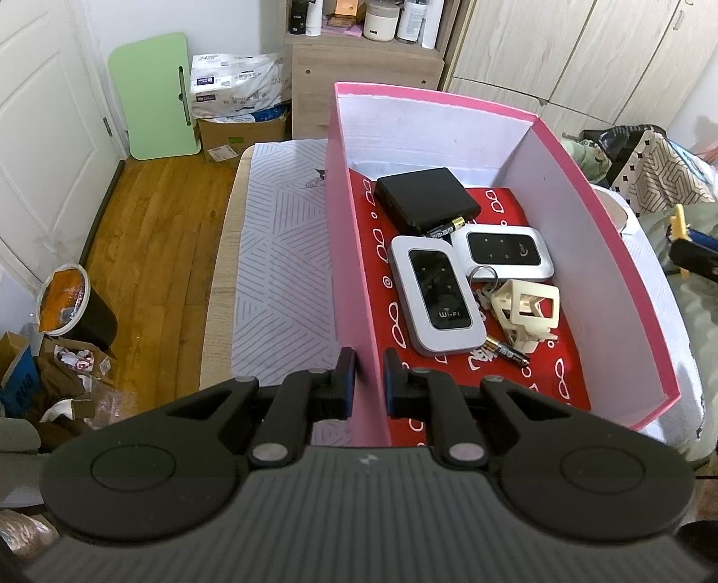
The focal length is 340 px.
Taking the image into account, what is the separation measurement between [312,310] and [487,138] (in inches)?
9.33

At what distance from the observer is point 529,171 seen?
0.30 meters

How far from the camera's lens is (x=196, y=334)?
933 millimetres

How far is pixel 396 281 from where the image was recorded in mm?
243

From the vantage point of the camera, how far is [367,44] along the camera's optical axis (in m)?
0.82

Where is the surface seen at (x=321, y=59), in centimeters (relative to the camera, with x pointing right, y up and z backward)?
(-11.9, 62.6, -82.8)

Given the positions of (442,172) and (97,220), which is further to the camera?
(97,220)

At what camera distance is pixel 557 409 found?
0.07m

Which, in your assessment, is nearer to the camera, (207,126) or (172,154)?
(207,126)

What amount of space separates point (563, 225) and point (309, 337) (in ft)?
0.79

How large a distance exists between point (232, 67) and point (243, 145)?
0.34 m

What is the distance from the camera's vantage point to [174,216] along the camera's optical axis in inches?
44.98

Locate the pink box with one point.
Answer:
(347, 278)

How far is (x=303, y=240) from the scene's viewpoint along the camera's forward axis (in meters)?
0.29

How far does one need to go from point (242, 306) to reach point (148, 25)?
1359 mm

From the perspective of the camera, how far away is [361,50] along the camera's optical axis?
31.85 inches

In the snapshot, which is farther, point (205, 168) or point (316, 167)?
point (205, 168)

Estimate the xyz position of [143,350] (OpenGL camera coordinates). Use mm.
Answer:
(-692, -240, -878)

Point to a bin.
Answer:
[67,310]
